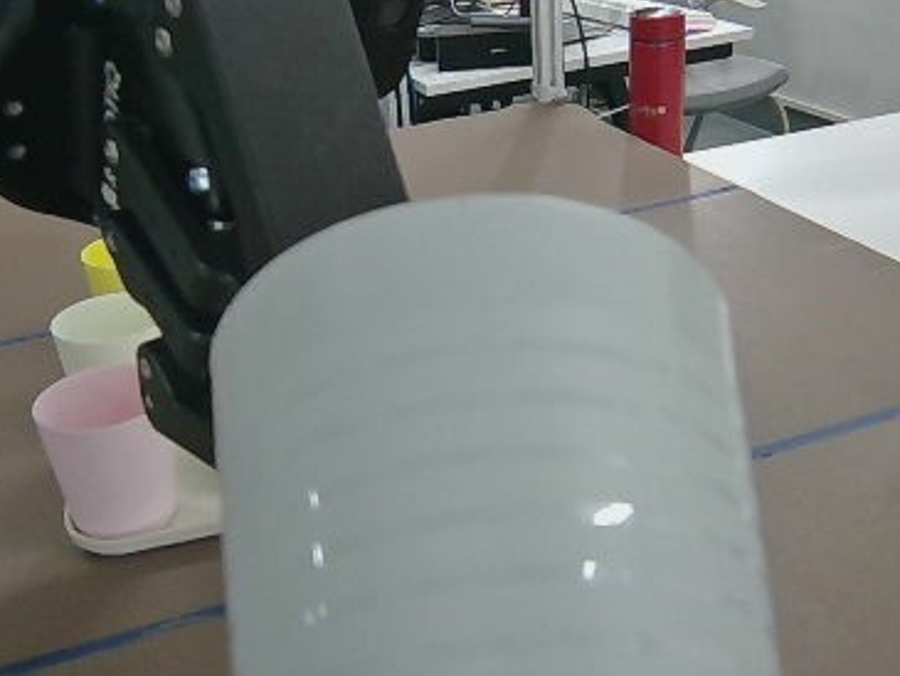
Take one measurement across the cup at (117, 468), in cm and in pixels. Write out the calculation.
True size ~ 10.0 cm
Edge pixels: (82, 370), (140, 532)
Size in the image = sqrt((140 - 82)**2 + (532 - 370)**2) = 172 px
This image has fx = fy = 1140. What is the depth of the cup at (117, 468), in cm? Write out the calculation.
Depth = focal length * true size / size in the image = 1140 * 10.0 / 172 = 66.3 cm
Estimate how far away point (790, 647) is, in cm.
53.7
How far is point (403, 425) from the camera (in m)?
0.154
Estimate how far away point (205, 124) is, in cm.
22.4
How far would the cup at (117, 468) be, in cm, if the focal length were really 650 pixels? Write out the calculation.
Depth = focal length * true size / size in the image = 650 * 10.0 / 172 = 37.8 cm
